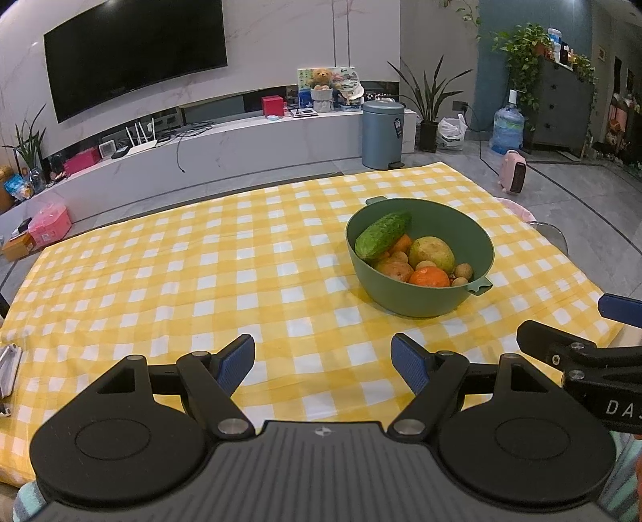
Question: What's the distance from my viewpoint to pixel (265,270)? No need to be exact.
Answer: approx. 18 inches

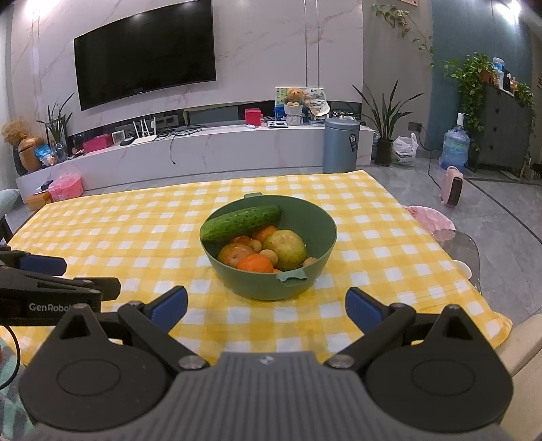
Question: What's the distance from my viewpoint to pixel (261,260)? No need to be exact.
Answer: approx. 12 inches

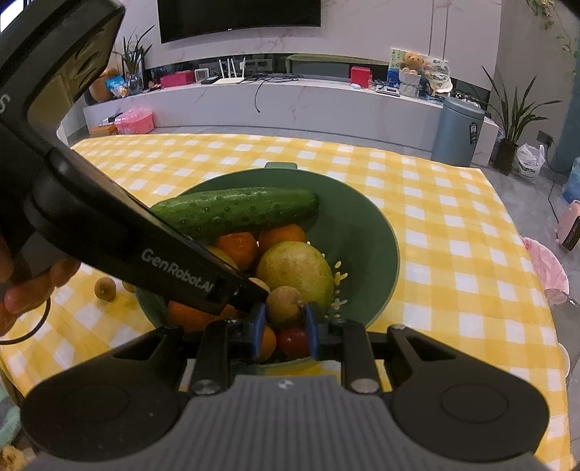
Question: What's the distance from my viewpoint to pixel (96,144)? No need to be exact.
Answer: approx. 24 inches

